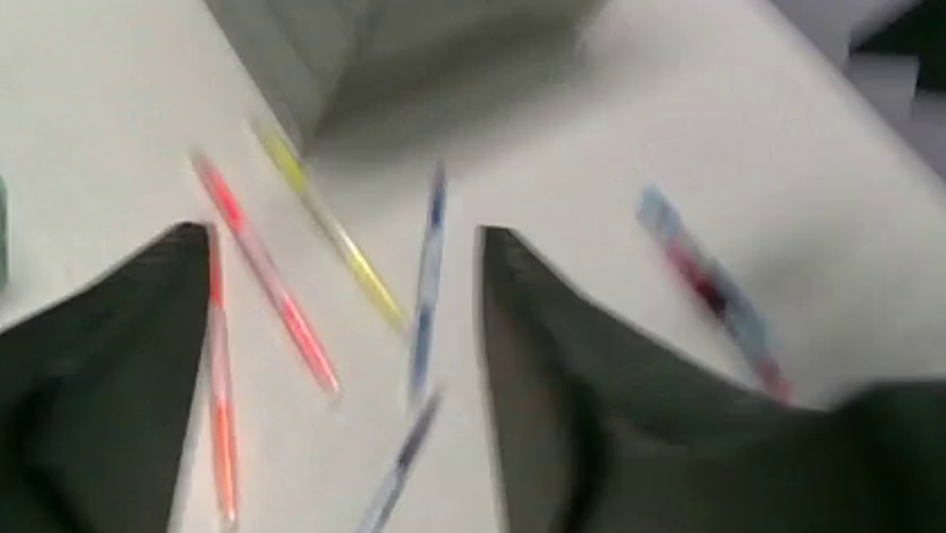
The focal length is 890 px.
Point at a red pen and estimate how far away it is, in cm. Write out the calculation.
Pixel: (217, 188)
Endpoints: (197, 152), (337, 395)
Size in the image = √((337 − 197)² + (395 − 152)²) = 280 px
Real size ≈ 15.2 cm
Distance = focal length × real size / size in the image = 890 × 15.2 / 280 = 48.3 cm
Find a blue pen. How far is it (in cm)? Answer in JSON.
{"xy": [382, 504], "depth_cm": 41.9}
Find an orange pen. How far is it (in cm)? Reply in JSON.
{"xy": [222, 409], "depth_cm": 41.9}
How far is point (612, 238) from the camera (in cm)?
55.8
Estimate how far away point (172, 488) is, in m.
0.122
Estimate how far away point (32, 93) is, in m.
0.481
